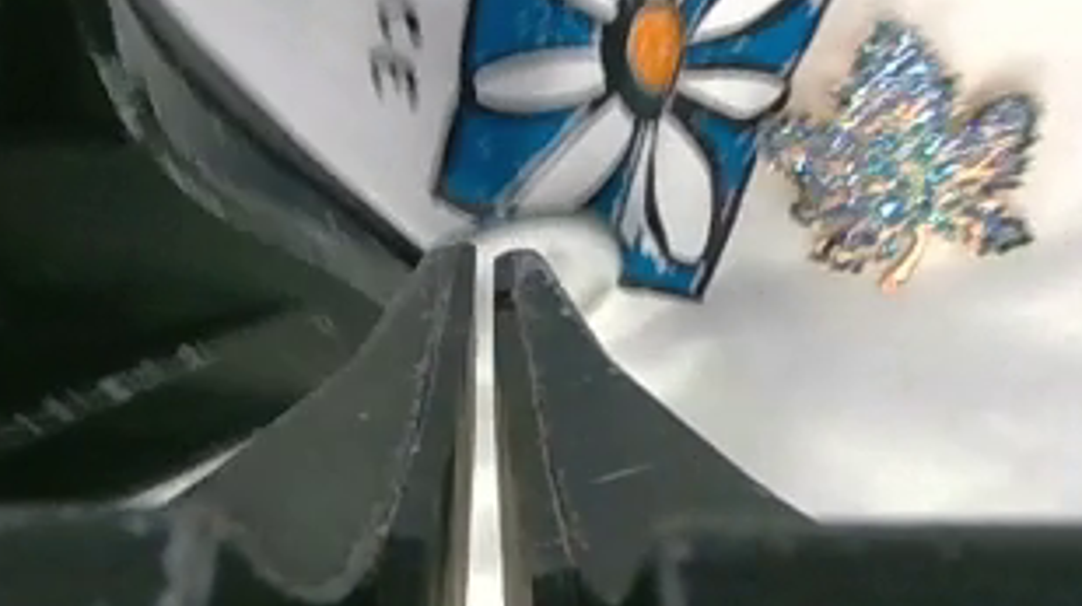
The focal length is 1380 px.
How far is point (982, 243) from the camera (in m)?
0.212
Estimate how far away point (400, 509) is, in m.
0.083
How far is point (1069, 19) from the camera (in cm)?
21.0
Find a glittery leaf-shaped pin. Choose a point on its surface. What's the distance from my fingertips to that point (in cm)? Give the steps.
Where the fingertips would meet: pixel (481, 284), depth ≈ 14.9 cm
Glittery leaf-shaped pin: pixel (908, 169), depth ≈ 21.6 cm
Forward = object depth - fingertip depth = 21.6 - 14.9 = 6.7 cm
Right of the fingertips ≈ 6.7 cm
Down from the fingertips ≈ -1.0 cm
Distance = sqrt(forward^2 + right^2 + down^2) = sqrt(6.7^2 + 6.7^2 + (-1.0)^2) = 9.5 cm
